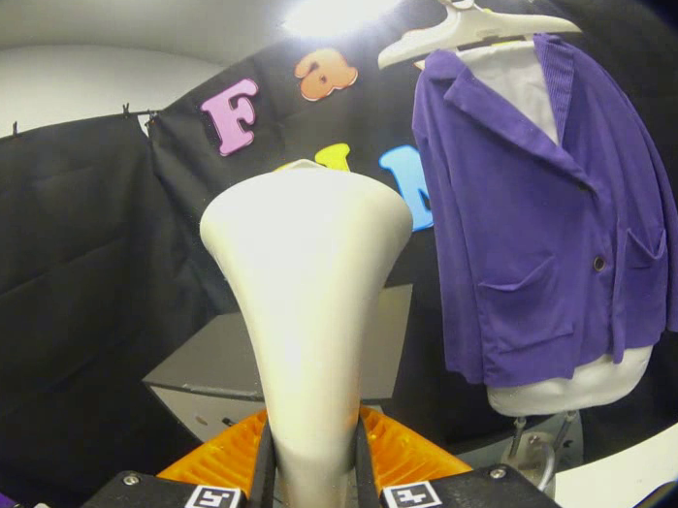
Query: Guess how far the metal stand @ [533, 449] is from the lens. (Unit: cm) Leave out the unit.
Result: 68.0
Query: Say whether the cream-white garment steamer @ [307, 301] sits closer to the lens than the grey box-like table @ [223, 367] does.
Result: yes
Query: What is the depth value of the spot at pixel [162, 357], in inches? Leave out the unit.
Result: 39.9
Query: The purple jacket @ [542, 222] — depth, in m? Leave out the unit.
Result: 0.382
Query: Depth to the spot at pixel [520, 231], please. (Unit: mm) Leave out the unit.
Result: 401
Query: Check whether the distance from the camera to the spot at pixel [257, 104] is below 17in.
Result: no
